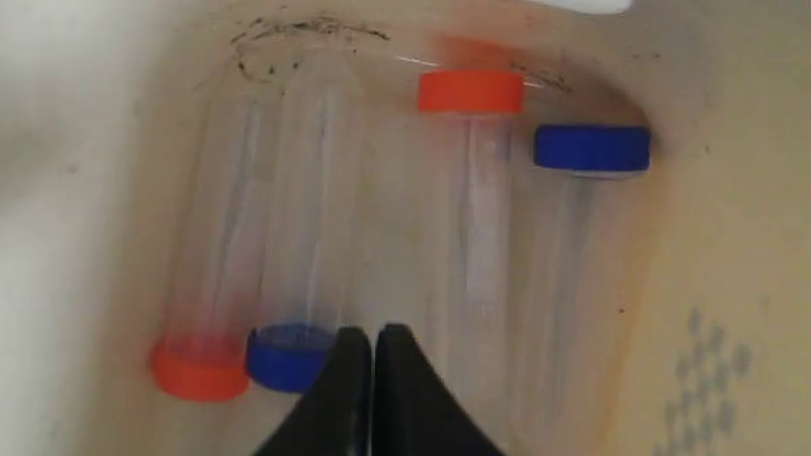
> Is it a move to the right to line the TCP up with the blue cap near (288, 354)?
No
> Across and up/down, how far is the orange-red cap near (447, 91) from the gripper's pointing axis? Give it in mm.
25 mm right / 28 mm up
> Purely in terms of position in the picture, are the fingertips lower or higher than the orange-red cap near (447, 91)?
Lower
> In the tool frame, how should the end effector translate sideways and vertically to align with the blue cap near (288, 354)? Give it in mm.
32 mm left / 71 mm down
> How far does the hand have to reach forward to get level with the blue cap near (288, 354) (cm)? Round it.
11 cm
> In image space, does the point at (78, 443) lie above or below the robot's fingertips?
Below
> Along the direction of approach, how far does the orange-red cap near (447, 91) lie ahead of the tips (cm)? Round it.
12 cm
